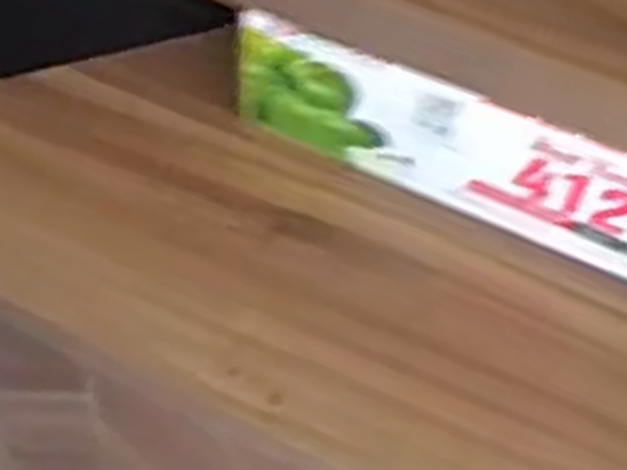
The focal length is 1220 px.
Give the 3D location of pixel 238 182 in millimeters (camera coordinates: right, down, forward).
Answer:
(-58, -41, 942)

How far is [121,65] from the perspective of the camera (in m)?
0.947

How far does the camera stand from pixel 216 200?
95.2 centimetres

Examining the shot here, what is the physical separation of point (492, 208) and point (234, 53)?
221 mm

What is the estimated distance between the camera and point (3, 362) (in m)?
1.042

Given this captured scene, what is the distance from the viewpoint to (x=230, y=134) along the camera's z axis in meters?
0.927

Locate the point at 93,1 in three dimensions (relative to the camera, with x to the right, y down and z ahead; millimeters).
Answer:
(-184, -196, 1010)

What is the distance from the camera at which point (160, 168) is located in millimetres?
942

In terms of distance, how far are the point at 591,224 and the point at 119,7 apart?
16.65 inches

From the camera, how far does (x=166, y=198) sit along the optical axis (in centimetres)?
95.1

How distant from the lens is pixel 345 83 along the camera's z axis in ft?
2.853

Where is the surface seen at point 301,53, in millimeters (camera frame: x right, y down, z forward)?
(-10, -127, 862)

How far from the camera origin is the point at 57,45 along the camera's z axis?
1.020 metres

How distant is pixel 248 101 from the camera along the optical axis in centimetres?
90.4

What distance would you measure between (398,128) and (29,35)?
341mm

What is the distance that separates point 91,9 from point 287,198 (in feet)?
0.782
